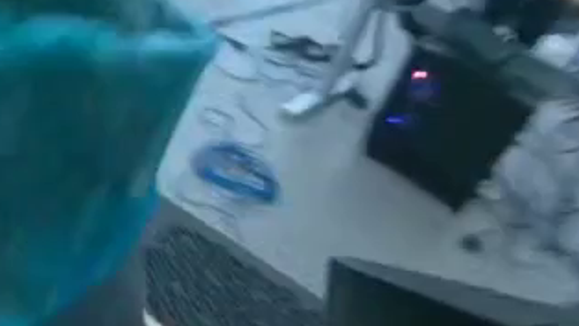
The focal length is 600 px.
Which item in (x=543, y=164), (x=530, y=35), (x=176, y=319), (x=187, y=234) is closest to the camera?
(x=176, y=319)

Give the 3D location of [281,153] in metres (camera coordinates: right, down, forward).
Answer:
(-0.041, -0.033, 2.264)

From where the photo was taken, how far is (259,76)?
2.771 m

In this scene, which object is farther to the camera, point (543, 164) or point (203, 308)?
point (543, 164)

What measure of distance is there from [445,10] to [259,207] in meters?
1.089

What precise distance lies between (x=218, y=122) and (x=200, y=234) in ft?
4.934

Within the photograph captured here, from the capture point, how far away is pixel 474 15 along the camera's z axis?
7.873ft

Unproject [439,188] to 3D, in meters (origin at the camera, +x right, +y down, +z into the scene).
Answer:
(0.552, 0.100, 2.403)

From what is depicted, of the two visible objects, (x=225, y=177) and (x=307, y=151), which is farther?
(x=307, y=151)

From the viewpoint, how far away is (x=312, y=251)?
6.073 ft

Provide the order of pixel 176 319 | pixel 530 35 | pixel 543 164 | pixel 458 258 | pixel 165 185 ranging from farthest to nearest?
1. pixel 530 35
2. pixel 543 164
3. pixel 458 258
4. pixel 165 185
5. pixel 176 319

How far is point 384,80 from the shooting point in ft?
10.631

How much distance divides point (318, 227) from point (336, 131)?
0.715 m

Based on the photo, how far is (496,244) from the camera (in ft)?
7.617

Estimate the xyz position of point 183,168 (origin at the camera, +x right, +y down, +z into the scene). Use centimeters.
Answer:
(-35.1, 1.8, 193.1)

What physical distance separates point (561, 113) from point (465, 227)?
1.903ft

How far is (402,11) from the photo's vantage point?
2.432 m

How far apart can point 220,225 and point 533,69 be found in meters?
1.238

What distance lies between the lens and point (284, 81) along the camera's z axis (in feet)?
9.250

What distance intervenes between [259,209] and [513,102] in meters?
0.939

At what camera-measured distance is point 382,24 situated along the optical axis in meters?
3.089

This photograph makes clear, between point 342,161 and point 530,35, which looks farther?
point 530,35

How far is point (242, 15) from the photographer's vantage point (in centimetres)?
331.3
